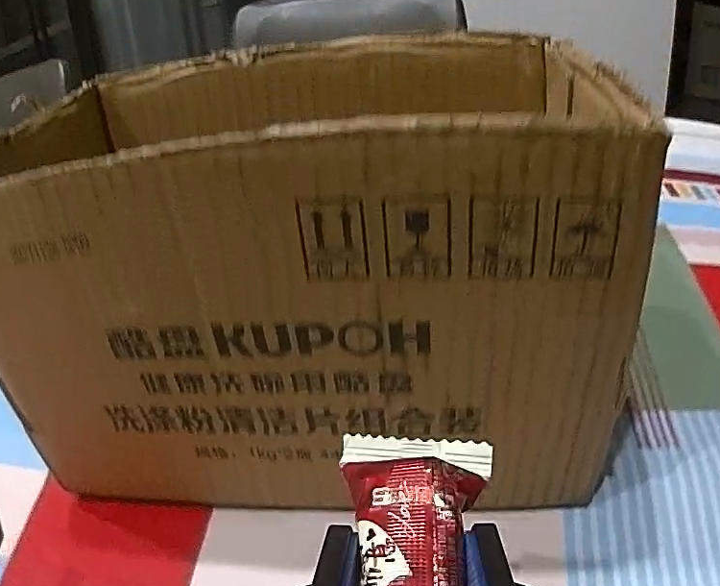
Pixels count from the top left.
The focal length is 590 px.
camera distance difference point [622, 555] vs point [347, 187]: 5 cm.
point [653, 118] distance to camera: 13 cm.
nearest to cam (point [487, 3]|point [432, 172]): Point [432, 172].
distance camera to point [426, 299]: 16 cm.
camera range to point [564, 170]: 13 cm.
